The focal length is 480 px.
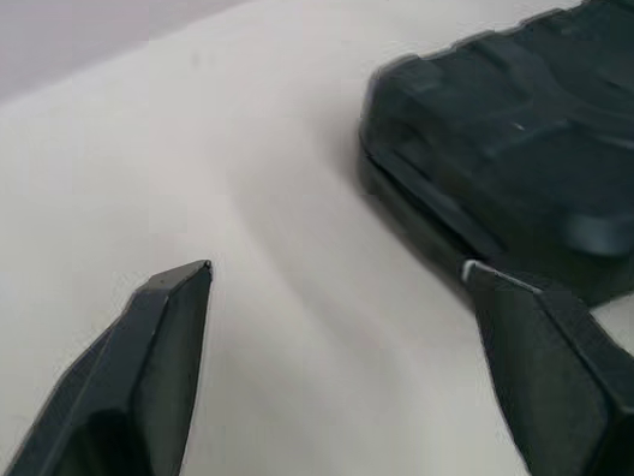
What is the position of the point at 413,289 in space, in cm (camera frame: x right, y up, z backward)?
(3.9, -2.1, -19.5)

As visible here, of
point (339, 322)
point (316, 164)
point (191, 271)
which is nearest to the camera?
point (191, 271)

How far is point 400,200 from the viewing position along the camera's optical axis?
0.21 meters

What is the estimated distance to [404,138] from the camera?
0.21 metres

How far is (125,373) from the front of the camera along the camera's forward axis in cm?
6.1

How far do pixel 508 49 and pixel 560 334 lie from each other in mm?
187

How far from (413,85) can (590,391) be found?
0.533 ft

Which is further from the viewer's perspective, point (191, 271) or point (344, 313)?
point (344, 313)

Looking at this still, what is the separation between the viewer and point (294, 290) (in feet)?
0.63

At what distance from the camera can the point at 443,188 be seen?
0.19 metres

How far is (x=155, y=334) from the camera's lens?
6.6 cm

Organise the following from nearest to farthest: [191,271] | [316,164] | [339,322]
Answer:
[191,271] → [339,322] → [316,164]

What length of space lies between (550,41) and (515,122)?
0.231 feet

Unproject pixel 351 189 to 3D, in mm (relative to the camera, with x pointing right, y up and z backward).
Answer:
(16, 23, -226)

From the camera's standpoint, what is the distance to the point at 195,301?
0.09 metres

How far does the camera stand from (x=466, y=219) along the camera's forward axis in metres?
0.19

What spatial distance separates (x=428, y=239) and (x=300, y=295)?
5.8cm

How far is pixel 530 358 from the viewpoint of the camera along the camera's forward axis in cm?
7.6

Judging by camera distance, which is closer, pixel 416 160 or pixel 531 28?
pixel 416 160

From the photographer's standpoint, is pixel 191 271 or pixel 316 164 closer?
pixel 191 271

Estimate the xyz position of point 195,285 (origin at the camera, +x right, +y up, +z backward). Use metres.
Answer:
(-0.022, -0.009, -0.086)

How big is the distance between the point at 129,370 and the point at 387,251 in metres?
0.15

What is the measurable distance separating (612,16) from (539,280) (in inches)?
9.10
